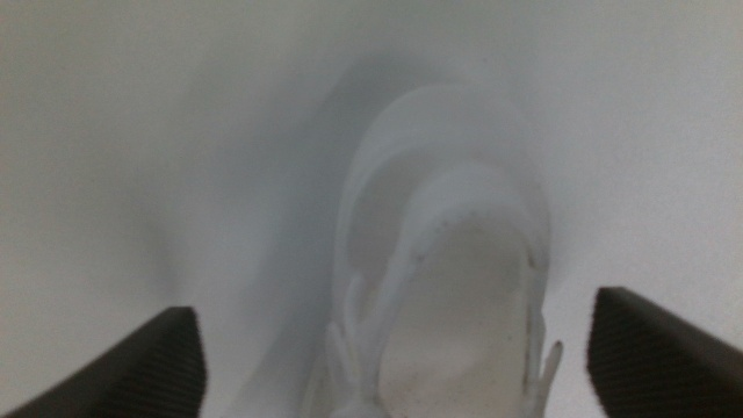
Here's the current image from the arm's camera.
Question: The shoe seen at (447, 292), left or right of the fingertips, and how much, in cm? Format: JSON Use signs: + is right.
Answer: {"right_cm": 1.4}

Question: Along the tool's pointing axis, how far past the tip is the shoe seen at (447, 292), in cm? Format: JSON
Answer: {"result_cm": 1.5}

